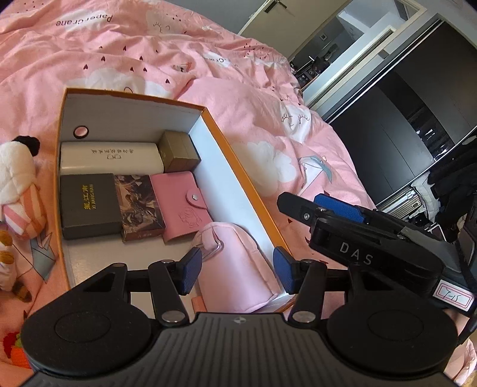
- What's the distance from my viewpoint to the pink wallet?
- From the lens, the pink wallet is about 308 millimetres away.
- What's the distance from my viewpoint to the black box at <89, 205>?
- From the lens, the black box at <89, 205> is about 213 millimetres away.
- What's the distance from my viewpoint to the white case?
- From the lens, the white case is about 270 millimetres away.
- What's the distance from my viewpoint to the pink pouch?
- From the lens, the pink pouch is about 239 millimetres away.
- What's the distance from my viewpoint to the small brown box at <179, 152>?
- From the lens, the small brown box at <179, 152> is about 317 millimetres away.
